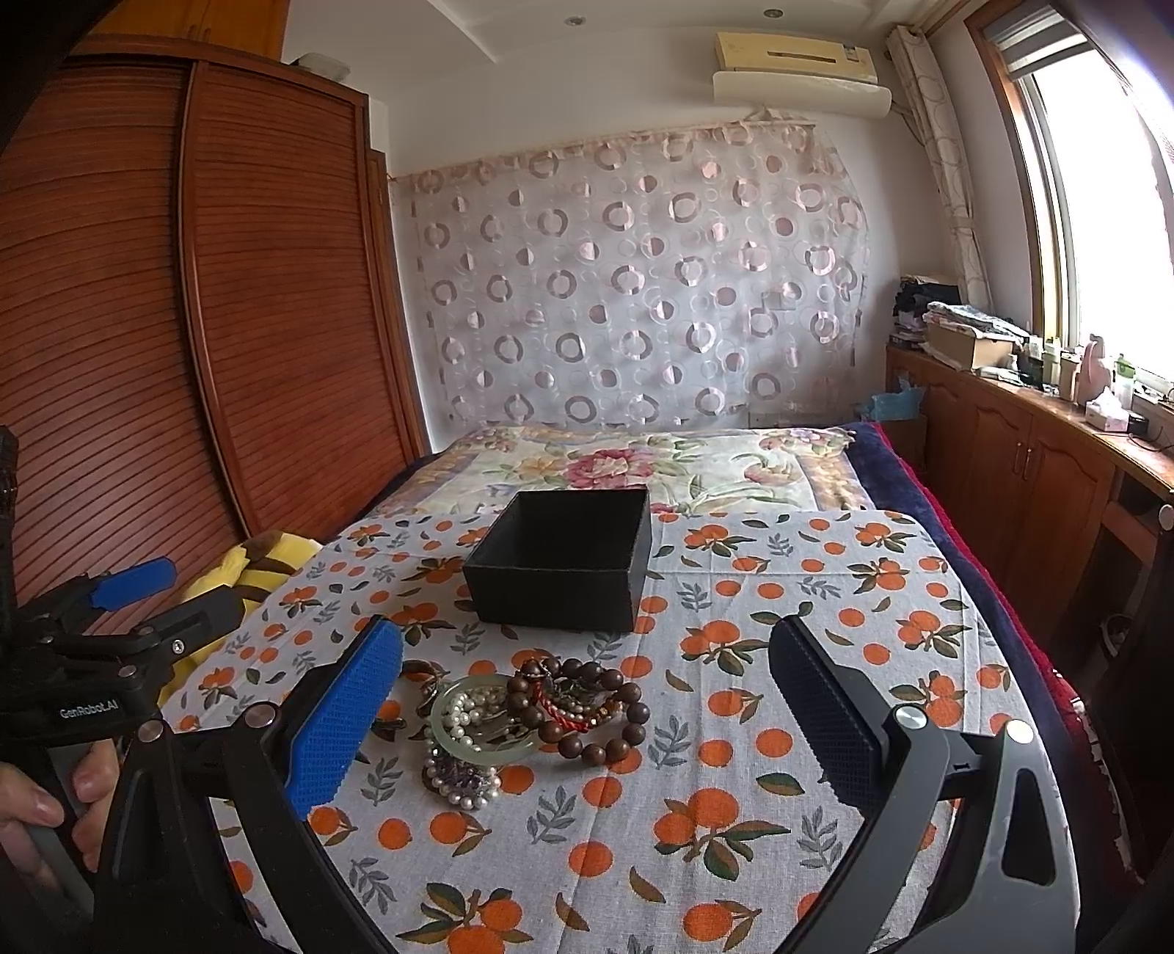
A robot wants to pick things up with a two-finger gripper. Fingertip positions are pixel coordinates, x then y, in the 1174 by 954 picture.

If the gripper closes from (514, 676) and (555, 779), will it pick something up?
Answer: Yes

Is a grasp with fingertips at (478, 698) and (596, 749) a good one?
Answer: No

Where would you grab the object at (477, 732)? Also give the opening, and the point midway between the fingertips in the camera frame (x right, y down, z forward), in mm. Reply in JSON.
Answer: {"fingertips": [[512, 672], [547, 773]], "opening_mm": 86, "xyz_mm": [-35, 135, 249]}

